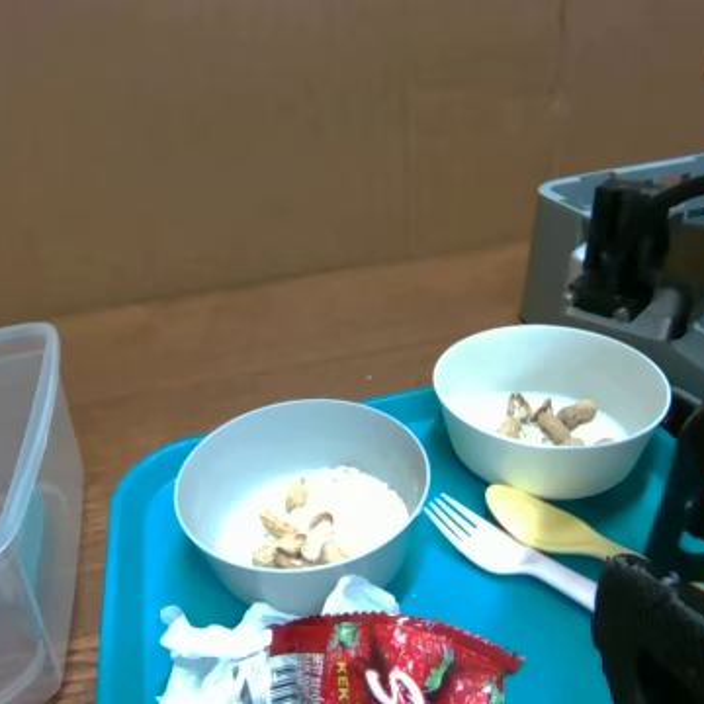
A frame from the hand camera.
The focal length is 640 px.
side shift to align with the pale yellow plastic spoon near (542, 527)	12.1cm to the right.
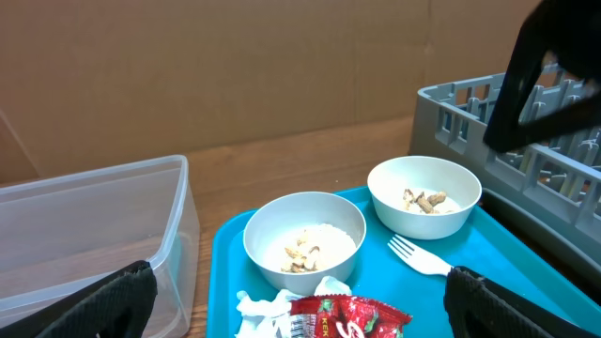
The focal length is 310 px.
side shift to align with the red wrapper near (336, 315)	2.3cm to the right.
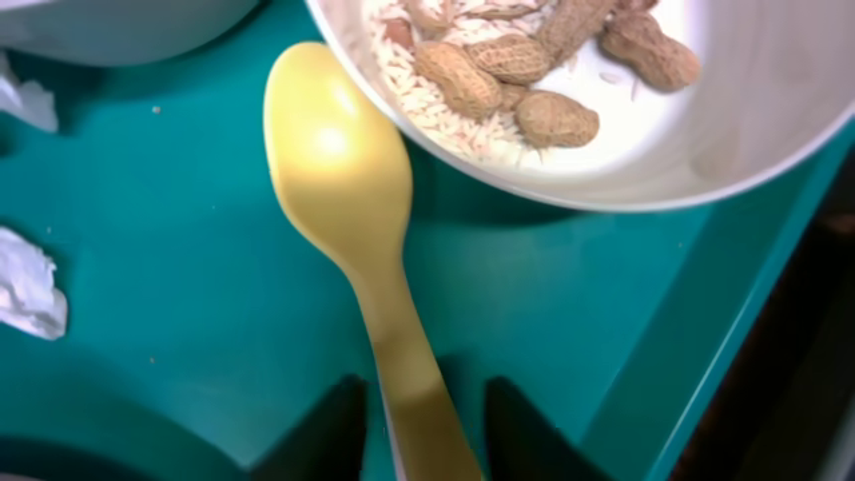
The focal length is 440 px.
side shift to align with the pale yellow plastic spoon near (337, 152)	2.1cm to the left.
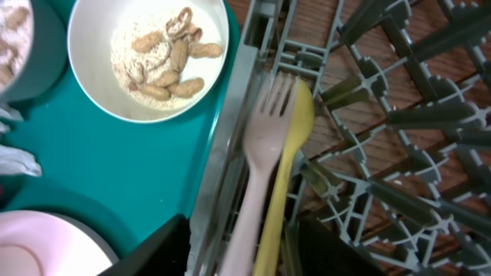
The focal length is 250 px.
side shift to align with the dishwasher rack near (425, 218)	8.8cm to the right.
